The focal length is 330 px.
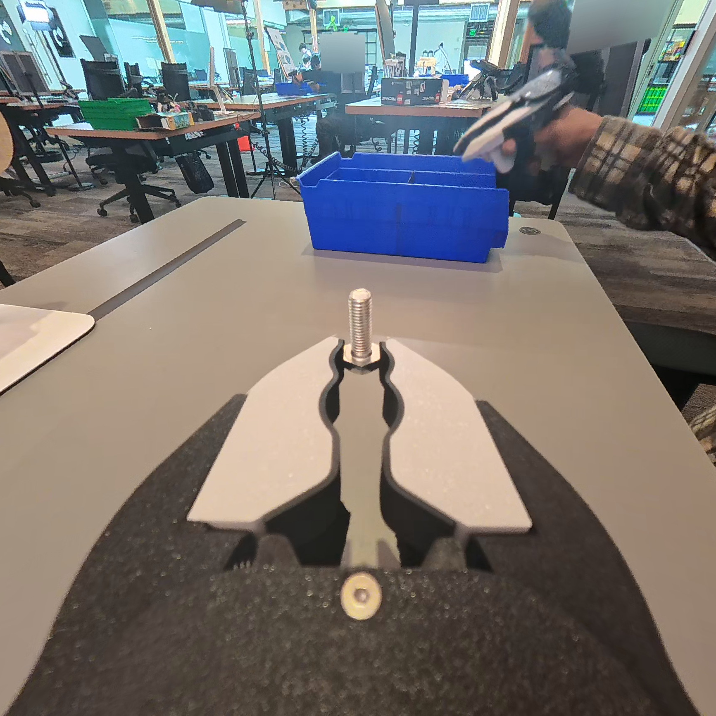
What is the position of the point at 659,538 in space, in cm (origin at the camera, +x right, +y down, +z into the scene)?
(18.0, 10.8, 19.0)

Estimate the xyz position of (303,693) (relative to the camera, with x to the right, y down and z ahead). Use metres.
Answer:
(-0.006, 0.041, 0.039)

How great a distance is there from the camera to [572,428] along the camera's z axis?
0.834ft

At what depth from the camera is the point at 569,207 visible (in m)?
3.074

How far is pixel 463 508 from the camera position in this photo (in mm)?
65

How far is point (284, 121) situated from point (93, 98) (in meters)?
1.823

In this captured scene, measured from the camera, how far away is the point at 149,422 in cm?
26.9

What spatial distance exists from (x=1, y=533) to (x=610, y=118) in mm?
685

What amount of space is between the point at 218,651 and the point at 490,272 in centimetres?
49.8

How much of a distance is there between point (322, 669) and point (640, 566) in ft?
0.748

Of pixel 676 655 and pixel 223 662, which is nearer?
pixel 223 662

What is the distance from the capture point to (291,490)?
6.8cm

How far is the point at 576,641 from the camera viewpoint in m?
0.043

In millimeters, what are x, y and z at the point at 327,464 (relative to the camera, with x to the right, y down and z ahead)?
(-7, 24, 74)

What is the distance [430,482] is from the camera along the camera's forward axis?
0.070 meters

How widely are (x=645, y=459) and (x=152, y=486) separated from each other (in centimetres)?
30.2

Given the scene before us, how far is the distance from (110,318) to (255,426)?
0.402 meters

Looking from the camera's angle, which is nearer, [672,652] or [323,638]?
[323,638]

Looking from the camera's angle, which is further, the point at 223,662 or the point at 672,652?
the point at 672,652

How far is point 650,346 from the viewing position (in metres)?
0.399

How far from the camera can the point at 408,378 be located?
0.334ft
